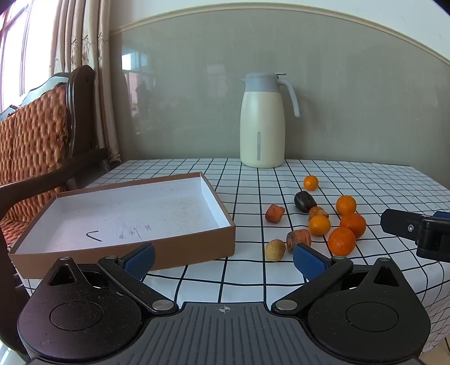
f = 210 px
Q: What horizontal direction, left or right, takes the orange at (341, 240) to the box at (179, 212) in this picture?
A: Left
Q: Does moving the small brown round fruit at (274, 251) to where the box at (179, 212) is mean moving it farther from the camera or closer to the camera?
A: Farther
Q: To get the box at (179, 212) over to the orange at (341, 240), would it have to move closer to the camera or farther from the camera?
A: Closer
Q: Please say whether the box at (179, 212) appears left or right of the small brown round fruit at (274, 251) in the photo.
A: Left
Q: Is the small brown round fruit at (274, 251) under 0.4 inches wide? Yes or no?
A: No
